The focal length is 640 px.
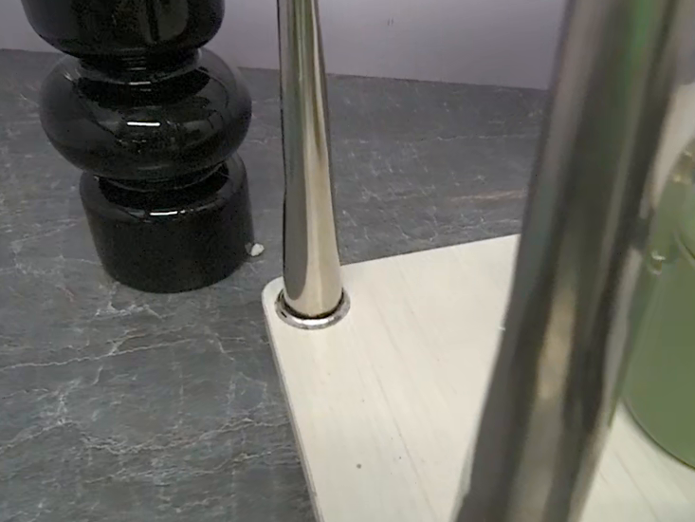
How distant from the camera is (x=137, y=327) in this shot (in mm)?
360

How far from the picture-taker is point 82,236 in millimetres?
422

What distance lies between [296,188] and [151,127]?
122mm

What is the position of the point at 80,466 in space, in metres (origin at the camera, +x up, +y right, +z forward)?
(-0.086, -0.116, 0.294)

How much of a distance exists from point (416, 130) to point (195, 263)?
241 millimetres

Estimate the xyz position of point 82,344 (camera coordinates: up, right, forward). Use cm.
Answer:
(-4.2, -13.5, 35.1)

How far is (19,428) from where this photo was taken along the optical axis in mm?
310

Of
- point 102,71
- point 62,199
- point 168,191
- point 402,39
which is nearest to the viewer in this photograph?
point 102,71

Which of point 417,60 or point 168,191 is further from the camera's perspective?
point 417,60

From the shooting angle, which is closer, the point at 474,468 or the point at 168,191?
the point at 474,468

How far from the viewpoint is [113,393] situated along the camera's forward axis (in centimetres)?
32.5

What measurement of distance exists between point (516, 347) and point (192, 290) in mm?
324

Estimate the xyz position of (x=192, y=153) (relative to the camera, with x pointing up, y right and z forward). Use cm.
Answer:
(4.9, -7.4, 33.4)

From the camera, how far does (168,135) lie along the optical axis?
1.077 ft

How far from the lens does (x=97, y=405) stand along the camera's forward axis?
1.049ft

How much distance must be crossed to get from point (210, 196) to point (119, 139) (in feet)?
0.183

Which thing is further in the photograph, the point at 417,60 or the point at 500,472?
the point at 417,60

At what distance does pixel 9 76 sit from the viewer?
59.2 cm

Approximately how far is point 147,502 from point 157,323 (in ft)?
0.348

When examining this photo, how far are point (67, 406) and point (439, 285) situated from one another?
18.6 centimetres

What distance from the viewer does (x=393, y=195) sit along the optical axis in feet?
1.512

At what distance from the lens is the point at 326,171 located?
235 millimetres

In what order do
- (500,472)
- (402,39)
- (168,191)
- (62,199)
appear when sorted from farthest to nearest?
1. (402,39)
2. (62,199)
3. (168,191)
4. (500,472)
